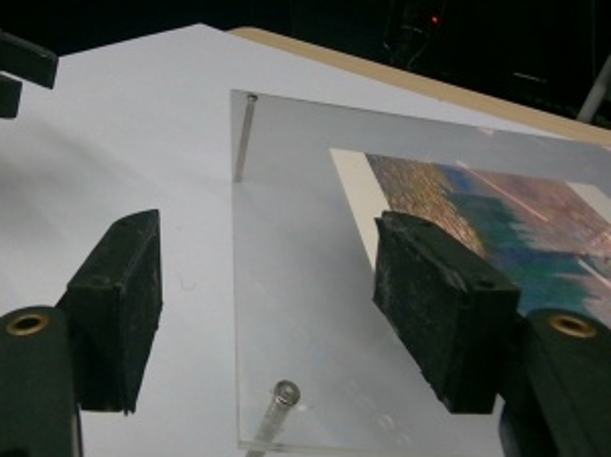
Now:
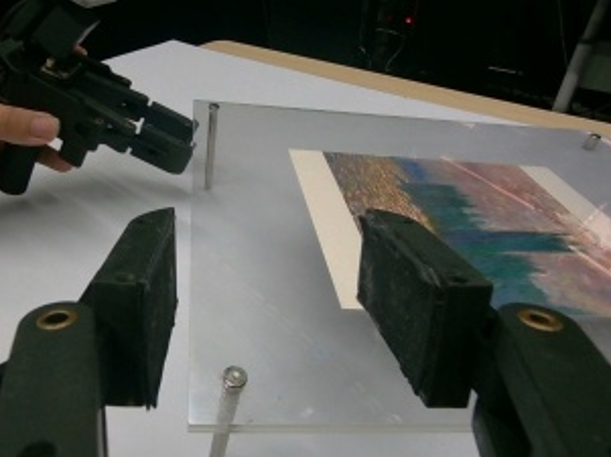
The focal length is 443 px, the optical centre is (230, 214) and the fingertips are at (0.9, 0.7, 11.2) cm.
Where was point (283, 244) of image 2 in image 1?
[320, 248]
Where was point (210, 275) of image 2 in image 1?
[251, 277]
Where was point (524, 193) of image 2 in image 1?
[573, 212]
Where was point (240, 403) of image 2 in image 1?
[286, 419]
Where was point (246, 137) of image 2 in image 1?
[285, 131]
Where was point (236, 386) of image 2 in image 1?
[288, 403]
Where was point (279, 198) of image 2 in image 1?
[318, 198]
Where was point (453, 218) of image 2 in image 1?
[501, 234]
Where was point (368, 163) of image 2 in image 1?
[411, 169]
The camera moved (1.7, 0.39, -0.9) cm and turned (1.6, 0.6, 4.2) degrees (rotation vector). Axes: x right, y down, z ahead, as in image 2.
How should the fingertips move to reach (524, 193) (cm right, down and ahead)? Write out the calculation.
Match in image 1: (573, 212)
Lens distortion: small
Corrected for the turn = (573, 212) rotated by (-1.6, -0.6, -4.2) degrees = (565, 200)
Shift in x = 565 - 524 = 41 px
Pixels from centre = 565 - 230 = 335 px
Depth = (focal length * move right - pixels from centre * move ahead) / shift = (443 * 1.7 - 335 * (-0.9)) / 41 = (753.1 - (-301.5)) / 41 = 1054.6 / 41 = 25.7 cm
Right of the camera ~ 17.3 cm
Down from the camera ~ -1.2 cm
From the fingertips = (right, down, depth) - fingertips = (17.3, -1.2, 25.7) - (0.9, 0.7, 11.2) = (16.4, -1.9, 14.5) cm
Between the fingers? no
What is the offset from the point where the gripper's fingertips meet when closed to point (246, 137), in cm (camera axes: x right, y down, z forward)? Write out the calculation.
Match in image 1: (285, 131)
Lens distortion: small
Corrected for the turn = (285, 131) rotated by (-1.6, -0.6, -4.2) degrees = (274, 140)
Shift in x = 274 - 246 = 28 px
Pixels from centre = 274 - 230 = 44 px
Depth = (focal length * move right - pixels from centre * move ahead) / shift = (443 * 1.7 - 44 * (-0.9)) / 28 = (753.1 - (-39.6)) / 28 = 792.7 / 28 = 28.3 cm
Right of the camera = (x - centre x) * depth / focal length = (246 - 230) * 28.3 / 443 = 1.0 cm
Down from the camera = (y - centre y) * depth / focal length = (137 - 214) * 28.3 / 443 = -4.9 cm
From the fingertips = (right, down, depth) - fingertips = (1.0, -4.9, 28.3) - (0.9, 0.7, 11.2) = (0.1, -5.6, 17.1) cm
Between the fingers? no
